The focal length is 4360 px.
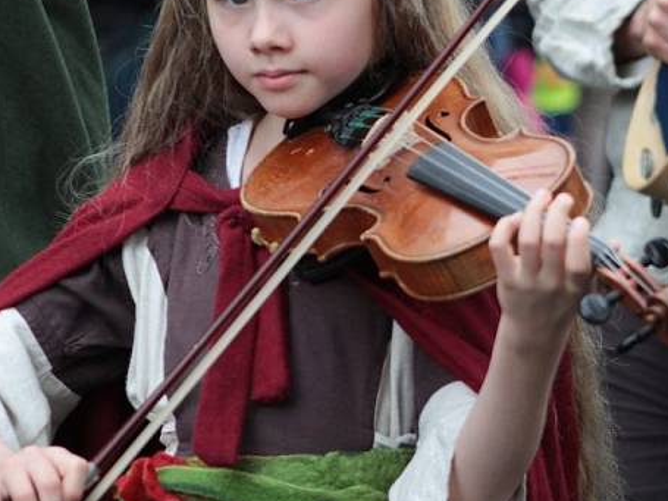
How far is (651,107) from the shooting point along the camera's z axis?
264 inches

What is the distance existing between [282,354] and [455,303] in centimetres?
24

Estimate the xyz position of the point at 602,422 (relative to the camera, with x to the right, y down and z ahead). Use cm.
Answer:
(36, 23, 591)

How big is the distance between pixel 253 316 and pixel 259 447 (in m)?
0.17

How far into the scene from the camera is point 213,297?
18.2 ft

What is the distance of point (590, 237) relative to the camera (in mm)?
4748

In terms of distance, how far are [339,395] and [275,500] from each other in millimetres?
166

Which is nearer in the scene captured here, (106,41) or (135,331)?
(135,331)

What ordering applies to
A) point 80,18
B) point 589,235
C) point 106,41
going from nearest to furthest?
1. point 589,235
2. point 80,18
3. point 106,41

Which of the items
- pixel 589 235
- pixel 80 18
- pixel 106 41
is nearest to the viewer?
pixel 589 235

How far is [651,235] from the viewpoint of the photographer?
271 inches

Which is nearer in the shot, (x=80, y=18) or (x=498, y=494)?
(x=498, y=494)

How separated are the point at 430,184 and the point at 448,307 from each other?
12.5 inches

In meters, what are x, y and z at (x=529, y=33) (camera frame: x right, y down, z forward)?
(0.69, -0.76, 15.30)

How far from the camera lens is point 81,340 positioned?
5688 millimetres

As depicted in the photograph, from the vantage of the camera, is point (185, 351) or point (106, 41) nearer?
point (185, 351)

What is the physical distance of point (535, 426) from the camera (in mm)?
4926

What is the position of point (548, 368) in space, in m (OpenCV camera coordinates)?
(0.24, 0.13, 4.82)

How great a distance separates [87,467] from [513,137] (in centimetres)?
65

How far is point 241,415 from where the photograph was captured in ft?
17.9

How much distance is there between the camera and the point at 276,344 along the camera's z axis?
5.44 meters

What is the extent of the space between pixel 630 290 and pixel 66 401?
132 cm

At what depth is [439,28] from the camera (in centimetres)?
575
